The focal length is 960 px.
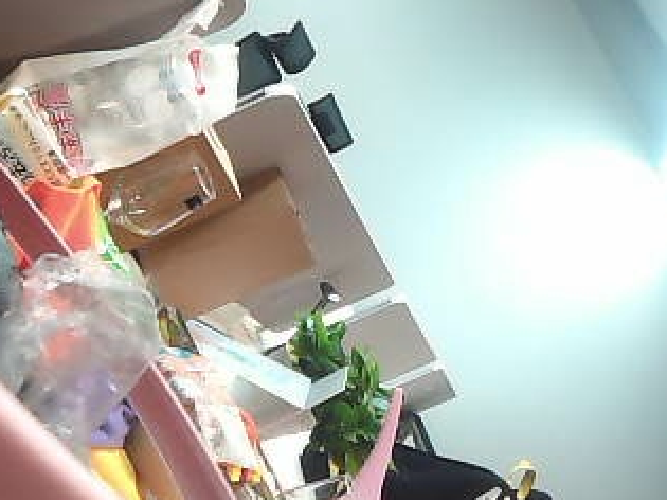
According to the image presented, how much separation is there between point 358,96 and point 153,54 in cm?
428.7

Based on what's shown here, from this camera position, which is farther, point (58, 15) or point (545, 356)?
point (545, 356)

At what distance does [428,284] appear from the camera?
16.245ft

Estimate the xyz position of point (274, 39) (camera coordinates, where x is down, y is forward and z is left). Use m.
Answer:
(-0.806, 3.634, 0.227)

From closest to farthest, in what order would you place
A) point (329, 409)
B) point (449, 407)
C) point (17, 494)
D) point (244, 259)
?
point (17, 494), point (244, 259), point (329, 409), point (449, 407)

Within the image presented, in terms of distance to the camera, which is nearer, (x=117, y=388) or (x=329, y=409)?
(x=117, y=388)

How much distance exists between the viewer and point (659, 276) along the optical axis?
4943mm

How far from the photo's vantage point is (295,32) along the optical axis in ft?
11.972

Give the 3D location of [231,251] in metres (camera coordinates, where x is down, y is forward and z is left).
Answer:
(0.001, 1.359, 0.144)

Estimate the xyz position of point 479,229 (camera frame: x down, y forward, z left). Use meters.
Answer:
(-0.106, 5.008, -0.759)

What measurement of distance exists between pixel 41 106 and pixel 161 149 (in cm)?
15.6

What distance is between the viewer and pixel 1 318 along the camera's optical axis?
0.725ft

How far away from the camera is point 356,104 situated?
5145 mm

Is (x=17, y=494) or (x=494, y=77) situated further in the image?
(x=494, y=77)

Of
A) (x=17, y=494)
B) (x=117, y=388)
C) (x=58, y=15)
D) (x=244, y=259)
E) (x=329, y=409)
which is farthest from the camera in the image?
(x=329, y=409)

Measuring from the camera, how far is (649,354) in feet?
15.970

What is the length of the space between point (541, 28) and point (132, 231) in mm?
4541

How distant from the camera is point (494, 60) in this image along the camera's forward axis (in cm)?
519.2

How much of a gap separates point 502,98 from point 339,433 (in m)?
3.850

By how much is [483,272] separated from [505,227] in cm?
26.3

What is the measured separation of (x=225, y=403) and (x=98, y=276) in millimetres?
830

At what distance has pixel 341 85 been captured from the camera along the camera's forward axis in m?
5.167

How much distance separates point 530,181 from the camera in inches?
198.56
